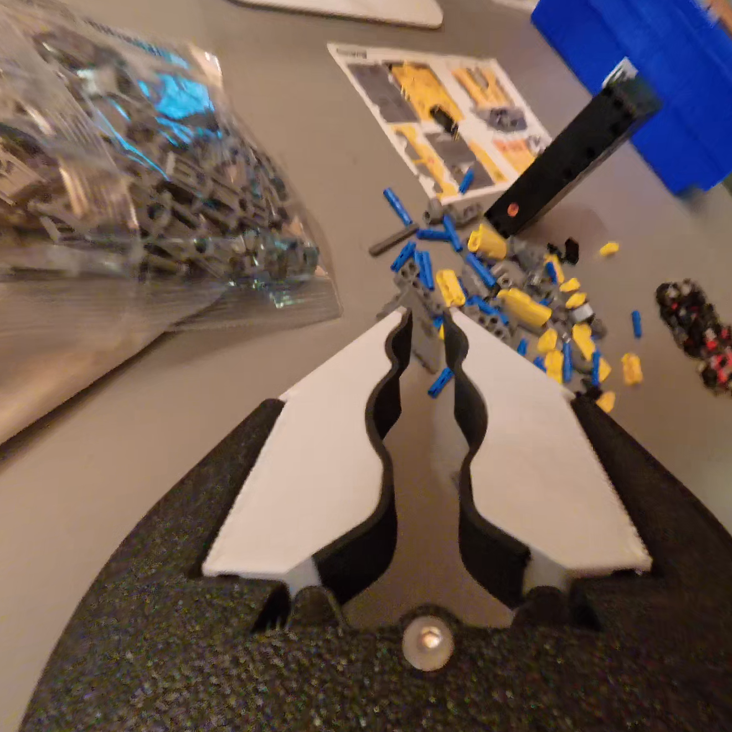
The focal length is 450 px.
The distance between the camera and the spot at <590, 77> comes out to 46.7 centimetres.
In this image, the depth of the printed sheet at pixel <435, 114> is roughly 31.0 centimetres.
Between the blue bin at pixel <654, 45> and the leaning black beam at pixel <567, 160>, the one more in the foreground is the leaning black beam.
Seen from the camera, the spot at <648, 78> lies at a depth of 42.7 centimetres.
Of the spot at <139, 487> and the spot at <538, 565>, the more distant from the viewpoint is the spot at <139, 487>.
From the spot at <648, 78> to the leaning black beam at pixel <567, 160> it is 32.7 centimetres.
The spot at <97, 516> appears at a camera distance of 14.6 centimetres.
